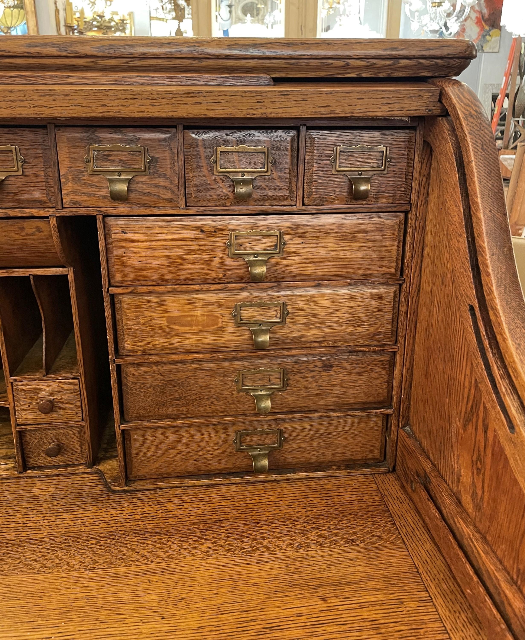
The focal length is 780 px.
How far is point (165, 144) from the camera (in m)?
0.810
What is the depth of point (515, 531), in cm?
69.7
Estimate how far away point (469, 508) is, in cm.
77.7
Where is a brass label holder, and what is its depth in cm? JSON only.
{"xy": [117, 172], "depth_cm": 81.0}
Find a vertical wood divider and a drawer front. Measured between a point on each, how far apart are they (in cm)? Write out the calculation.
Vertical wood divider: pixel (112, 346), depth: about 86.7 cm
Drawer front: pixel (215, 259), depth: about 85.0 cm
Gap in the image plane: about 15.0 cm
Depth gap = 86.7 - 85.0 = 1.7 cm
Total distance = sqrt(gap in the image plane^2 + depth gap^2) = sqrt(15.0^2 + 1.7^2) = 15.1 cm
